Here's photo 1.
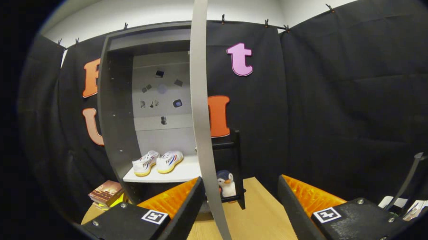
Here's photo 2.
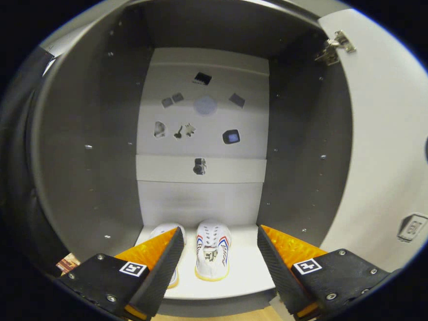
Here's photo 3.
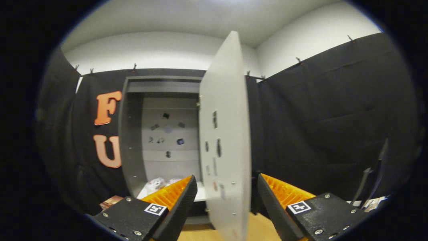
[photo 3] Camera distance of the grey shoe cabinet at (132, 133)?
The camera is 0.551 m from the grey shoe cabinet at (132, 133).
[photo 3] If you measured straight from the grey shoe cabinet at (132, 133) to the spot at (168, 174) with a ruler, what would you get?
~0.352 m
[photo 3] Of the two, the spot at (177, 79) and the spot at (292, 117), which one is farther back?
The spot at (292, 117), by depth.
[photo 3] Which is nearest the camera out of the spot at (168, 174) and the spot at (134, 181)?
The spot at (134, 181) sits closer.
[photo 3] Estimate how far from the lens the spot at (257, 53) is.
2.009 m or so.
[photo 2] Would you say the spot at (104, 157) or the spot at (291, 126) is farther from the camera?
I think the spot at (291, 126).
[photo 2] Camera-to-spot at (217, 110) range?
0.391 m or so.
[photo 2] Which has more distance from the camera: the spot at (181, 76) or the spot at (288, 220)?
The spot at (181, 76) is further away.
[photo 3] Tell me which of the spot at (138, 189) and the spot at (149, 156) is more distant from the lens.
The spot at (149, 156) is further away.
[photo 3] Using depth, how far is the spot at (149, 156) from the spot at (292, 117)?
Around 1.101 m, point to point.
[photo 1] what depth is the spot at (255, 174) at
Its depth is about 1.090 m.
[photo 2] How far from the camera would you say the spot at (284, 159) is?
Around 0.329 m.
